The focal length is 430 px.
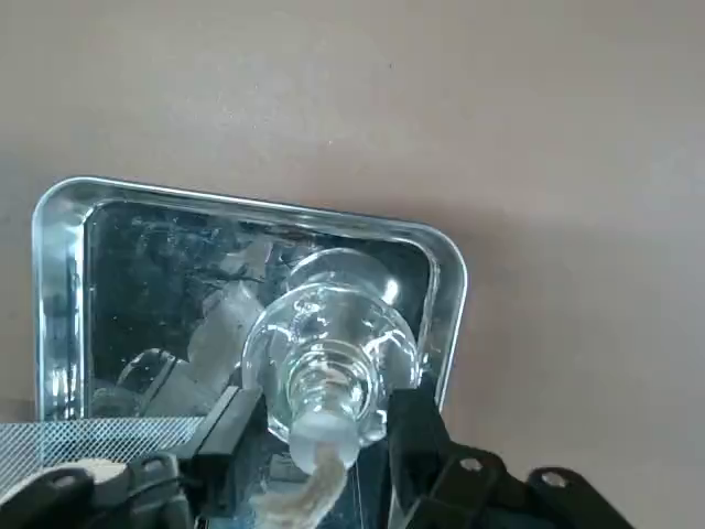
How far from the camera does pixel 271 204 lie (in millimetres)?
192

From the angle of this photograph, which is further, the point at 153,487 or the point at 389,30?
the point at 389,30

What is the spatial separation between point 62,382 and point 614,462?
0.308 m

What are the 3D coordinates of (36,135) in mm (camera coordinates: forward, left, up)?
(208, 157, 66)

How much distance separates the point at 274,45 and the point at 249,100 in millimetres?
28

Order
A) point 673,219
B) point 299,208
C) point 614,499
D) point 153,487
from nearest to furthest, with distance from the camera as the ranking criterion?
point 153,487
point 299,208
point 673,219
point 614,499

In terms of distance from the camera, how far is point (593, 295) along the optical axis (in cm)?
22.2

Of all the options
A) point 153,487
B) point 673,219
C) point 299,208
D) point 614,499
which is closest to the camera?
point 153,487

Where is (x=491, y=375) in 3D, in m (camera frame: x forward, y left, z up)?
(0.232, -0.074, -0.058)

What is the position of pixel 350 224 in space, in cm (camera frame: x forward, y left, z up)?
(20.5, 0.2, 2.1)

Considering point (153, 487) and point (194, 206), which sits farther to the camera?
point (194, 206)

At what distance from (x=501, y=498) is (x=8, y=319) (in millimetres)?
260

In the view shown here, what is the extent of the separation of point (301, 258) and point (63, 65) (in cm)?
14.5

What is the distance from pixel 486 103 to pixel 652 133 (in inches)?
3.26

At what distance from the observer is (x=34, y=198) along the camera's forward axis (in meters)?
0.214

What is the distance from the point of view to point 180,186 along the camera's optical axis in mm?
212

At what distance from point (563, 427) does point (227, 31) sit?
270mm

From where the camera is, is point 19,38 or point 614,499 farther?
point 614,499

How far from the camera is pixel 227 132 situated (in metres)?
0.207

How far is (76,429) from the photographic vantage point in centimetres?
22.1

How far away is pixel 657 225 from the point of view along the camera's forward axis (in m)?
0.214

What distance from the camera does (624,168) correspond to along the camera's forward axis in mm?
208

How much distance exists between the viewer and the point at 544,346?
228 millimetres
